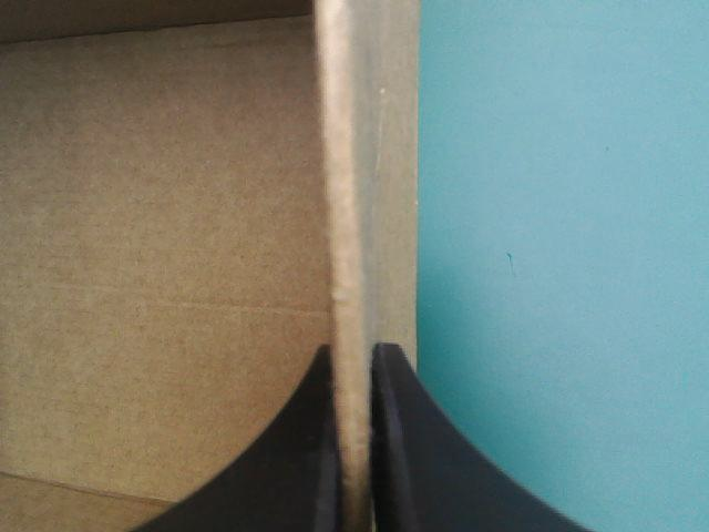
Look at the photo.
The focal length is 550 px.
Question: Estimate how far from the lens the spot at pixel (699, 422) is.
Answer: Measured from the camera, the spot at pixel (699, 422) is 277 millimetres away.

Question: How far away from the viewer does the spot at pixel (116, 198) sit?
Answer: The spot at pixel (116, 198) lies at roughly 176 millimetres from the camera.

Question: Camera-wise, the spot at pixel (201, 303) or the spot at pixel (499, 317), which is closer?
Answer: Weighing the spot at pixel (201, 303) against the spot at pixel (499, 317) for camera distance, the nearer is the spot at pixel (201, 303).

